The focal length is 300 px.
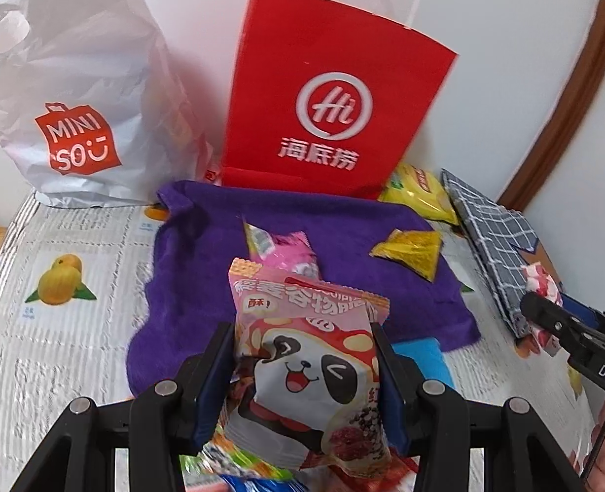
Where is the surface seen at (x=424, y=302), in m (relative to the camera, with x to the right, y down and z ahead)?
(0.152, 0.070, 0.350)

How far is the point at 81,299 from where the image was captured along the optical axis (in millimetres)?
236

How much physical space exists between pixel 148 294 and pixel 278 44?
26.2 centimetres

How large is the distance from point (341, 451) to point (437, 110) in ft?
1.79

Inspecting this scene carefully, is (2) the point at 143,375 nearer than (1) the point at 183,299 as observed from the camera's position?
Yes

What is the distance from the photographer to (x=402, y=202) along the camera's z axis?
0.45 metres

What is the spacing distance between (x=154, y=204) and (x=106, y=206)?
6.6 centimetres

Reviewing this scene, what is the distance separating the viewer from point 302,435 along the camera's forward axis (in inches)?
2.92

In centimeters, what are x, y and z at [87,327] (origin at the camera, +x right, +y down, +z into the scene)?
(-19.9, 7.4, 22.1)

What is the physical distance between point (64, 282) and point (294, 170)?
296 mm

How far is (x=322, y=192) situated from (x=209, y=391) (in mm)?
343

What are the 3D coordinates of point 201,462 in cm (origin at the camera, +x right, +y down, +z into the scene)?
(-6.6, 14.3, 15.5)

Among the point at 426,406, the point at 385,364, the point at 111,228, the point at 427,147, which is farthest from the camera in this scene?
the point at 427,147

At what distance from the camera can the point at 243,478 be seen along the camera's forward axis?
0.556ft

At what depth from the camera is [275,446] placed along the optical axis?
0.08 m

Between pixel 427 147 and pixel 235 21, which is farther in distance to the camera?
pixel 427 147

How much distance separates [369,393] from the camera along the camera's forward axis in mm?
80

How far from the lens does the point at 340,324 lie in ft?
0.35

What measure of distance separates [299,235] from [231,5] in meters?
0.31

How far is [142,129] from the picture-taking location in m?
0.25

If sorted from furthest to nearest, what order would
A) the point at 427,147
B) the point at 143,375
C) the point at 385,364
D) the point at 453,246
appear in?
1. the point at 427,147
2. the point at 453,246
3. the point at 143,375
4. the point at 385,364

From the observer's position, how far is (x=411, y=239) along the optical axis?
1.175 feet

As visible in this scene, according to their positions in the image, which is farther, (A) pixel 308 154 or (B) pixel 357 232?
(B) pixel 357 232
